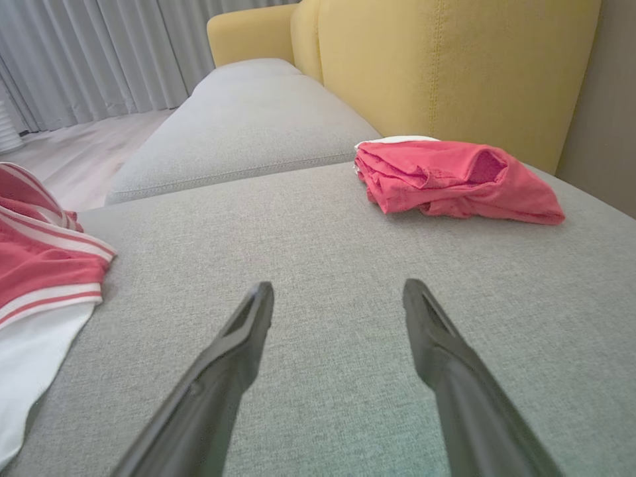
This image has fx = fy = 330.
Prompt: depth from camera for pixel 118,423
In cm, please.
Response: 16.2 cm

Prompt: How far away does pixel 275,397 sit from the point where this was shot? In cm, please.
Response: 16.5 cm

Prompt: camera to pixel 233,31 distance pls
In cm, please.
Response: 243.4 cm

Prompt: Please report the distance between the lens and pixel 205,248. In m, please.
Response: 0.281 m

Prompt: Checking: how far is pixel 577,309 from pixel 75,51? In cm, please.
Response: 409.7 cm

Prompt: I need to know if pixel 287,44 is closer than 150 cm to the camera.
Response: nope

